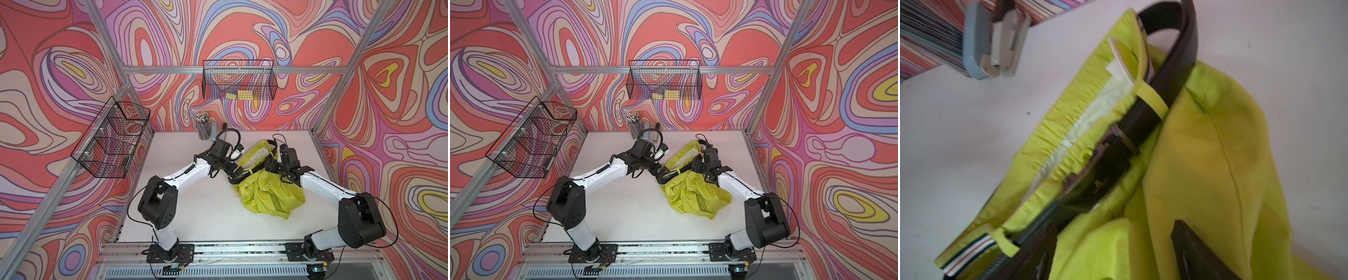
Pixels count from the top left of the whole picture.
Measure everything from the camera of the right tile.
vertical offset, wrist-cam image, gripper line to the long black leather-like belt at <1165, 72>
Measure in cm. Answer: up 7.5 cm
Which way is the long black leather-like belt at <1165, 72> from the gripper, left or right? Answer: right
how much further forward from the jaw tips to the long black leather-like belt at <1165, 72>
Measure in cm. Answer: 9.7 cm
